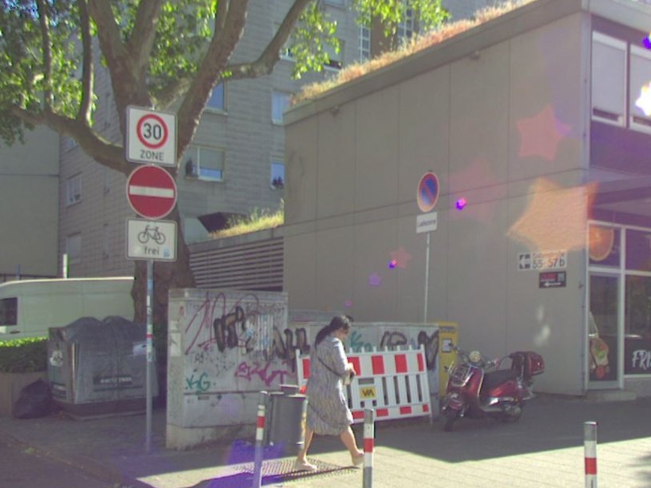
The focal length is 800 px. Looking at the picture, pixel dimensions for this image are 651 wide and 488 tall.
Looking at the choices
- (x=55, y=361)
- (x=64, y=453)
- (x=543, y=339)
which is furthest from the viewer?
(x=543, y=339)

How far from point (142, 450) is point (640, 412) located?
28.0 feet

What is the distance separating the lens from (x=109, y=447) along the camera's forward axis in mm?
10888

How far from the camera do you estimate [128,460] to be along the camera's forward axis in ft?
31.8

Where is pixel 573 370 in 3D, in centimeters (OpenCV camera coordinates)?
(436, 216, 1403)

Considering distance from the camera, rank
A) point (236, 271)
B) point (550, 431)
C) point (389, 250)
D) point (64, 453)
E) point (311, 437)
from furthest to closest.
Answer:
1. point (236, 271)
2. point (389, 250)
3. point (550, 431)
4. point (64, 453)
5. point (311, 437)

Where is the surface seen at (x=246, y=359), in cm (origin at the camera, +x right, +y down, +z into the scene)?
(-95, 133, 943)

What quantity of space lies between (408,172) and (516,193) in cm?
331

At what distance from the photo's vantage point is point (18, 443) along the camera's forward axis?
38.4ft

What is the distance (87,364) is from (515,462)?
23.2ft

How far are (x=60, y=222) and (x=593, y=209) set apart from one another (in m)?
31.9

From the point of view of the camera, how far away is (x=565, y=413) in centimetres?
1348

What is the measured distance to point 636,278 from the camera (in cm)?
1502

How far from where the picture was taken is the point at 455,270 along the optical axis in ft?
54.6

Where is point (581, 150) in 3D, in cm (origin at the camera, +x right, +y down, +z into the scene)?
(448, -158, 1433)

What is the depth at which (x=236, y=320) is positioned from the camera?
9431mm

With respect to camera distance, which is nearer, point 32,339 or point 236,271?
point 32,339

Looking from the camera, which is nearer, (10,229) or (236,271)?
(236,271)

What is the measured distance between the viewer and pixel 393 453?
30.9 ft

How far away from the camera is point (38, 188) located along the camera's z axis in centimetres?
4030

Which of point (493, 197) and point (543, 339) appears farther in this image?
point (493, 197)

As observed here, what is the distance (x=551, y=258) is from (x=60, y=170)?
105 ft

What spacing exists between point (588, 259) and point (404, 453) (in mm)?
6348
